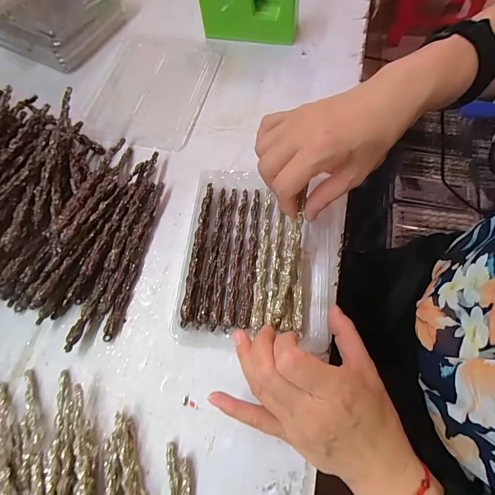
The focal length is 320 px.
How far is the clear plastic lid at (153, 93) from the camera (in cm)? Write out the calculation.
Endpoints: (176, 38), (132, 144)
Actual size ~ 15.3 cm
Size in pixels = sqrt((176 - 132)**2 + (144 - 38)**2) = 115 px
Distance from the camera = focal length * actual size / size in pixels = 320 * 15.3 / 115 = 42.6 cm
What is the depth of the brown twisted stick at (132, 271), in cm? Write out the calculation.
Endpoints: (155, 185), (104, 340)
Actual size ~ 16.9 cm
Size in pixels = sqrt((155 - 104)**2 + (340 - 185)**2) = 163 px
Distance from the camera = focal length * actual size / size in pixels = 320 * 16.9 / 163 = 33.2 cm
